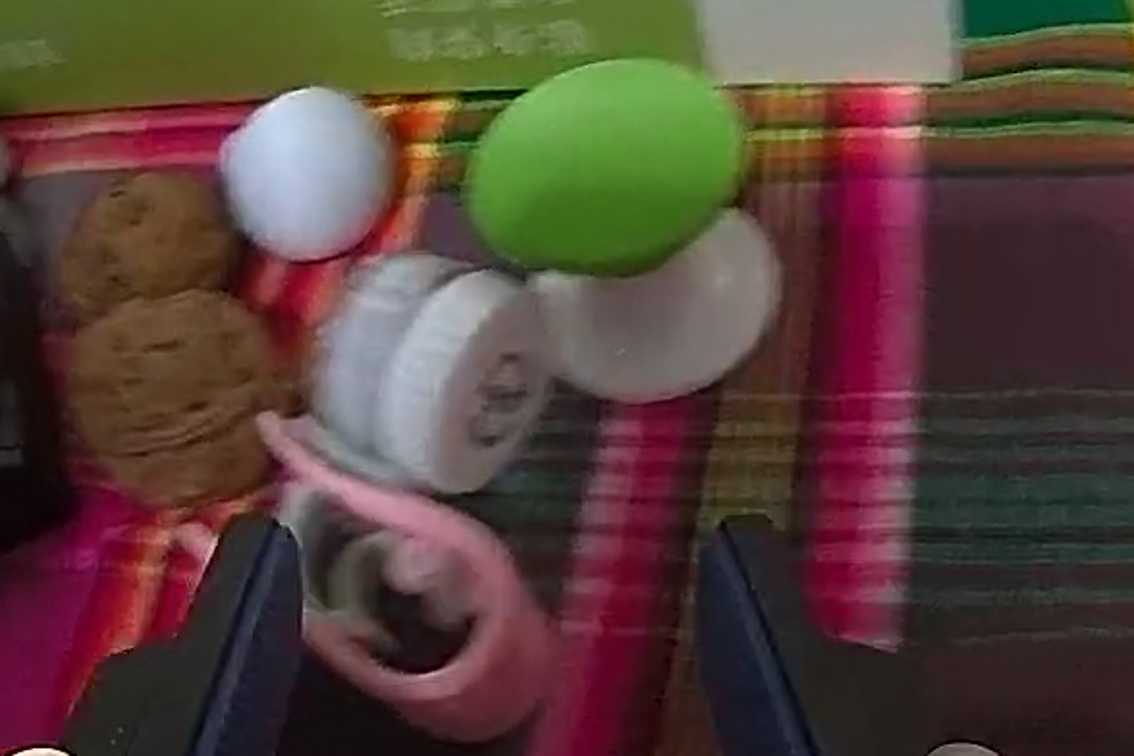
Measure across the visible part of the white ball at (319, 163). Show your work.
True size ≈ 2.6 cm
Edges: (246, 237), (370, 113)
Apparent size = √((370 - 246)² + (237 - 113)²) = 175 px
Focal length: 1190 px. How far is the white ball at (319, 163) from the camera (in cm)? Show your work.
Depth = focal length × true size / apparent size = 1190 × 2.6 / 175 = 17.7 cm
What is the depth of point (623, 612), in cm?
13.4
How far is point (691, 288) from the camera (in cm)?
14.6
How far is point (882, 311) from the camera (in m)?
0.15
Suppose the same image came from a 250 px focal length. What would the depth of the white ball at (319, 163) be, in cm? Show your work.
Depth = focal length × true size / apparent size = 250 × 2.6 / 175 = 3.7 cm
